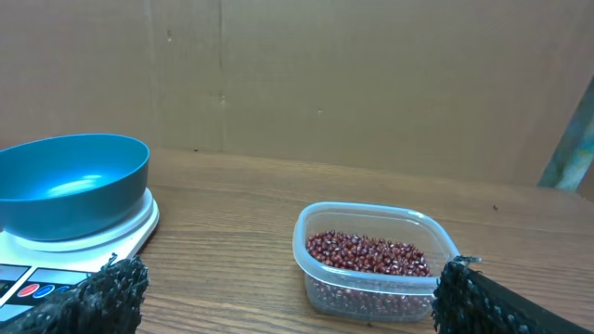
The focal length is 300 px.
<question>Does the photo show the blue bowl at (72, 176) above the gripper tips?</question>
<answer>Yes.</answer>
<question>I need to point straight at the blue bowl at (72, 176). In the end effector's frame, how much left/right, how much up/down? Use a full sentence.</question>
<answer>In the gripper frame, pointing the fingers straight at the blue bowl at (72, 176) calls for a shift of 297mm to the left and 108mm down.</answer>
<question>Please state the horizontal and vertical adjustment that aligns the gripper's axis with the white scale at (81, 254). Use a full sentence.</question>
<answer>The sideways and vertical offset from the gripper's axis to the white scale at (81, 254) is 225mm to the left and 144mm down.</answer>
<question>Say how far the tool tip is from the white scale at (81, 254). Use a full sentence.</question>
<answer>The Euclidean distance from the gripper fingertips to the white scale at (81, 254) is 318mm.</answer>
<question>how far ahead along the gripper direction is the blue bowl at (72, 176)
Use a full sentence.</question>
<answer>Along the gripper's pointing direction, the blue bowl at (72, 176) lies ahead of the fingertips by 281mm.</answer>
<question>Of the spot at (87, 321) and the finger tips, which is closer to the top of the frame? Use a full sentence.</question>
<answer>The finger tips are closer to the top edge than the spot at (87, 321).</answer>
